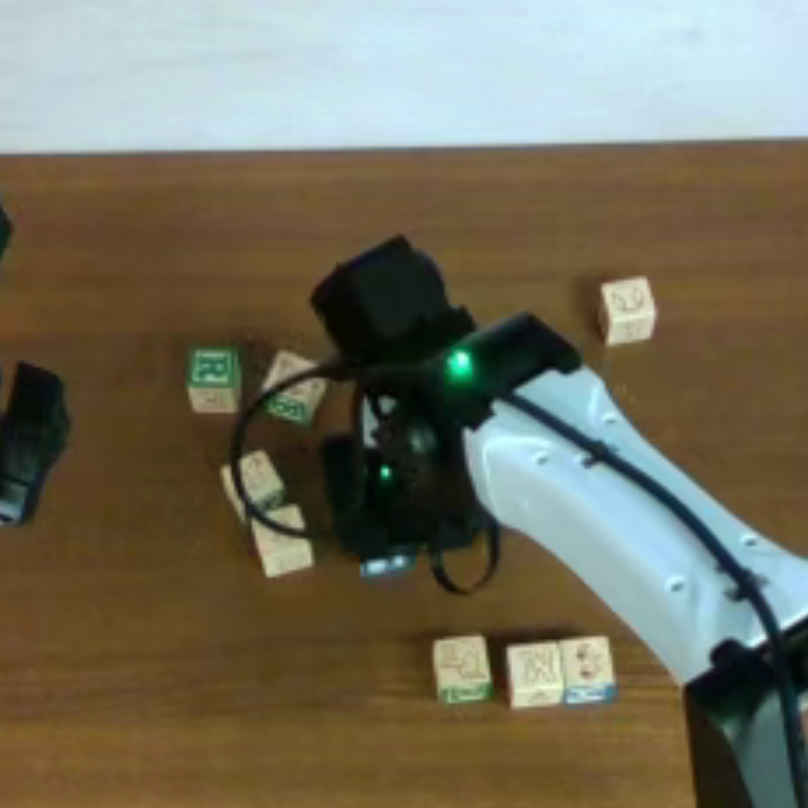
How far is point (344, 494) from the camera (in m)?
0.867
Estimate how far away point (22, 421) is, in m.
0.665
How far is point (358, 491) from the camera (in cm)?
87.0
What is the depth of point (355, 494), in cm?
86.9
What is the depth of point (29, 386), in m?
0.669
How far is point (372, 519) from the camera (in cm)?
86.8
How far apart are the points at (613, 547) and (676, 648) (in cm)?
4.8
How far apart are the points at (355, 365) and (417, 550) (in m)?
0.129
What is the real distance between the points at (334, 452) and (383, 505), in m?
0.042
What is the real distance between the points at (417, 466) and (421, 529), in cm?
14.9
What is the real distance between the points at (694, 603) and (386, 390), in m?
0.264
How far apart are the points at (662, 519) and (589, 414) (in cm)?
7.2
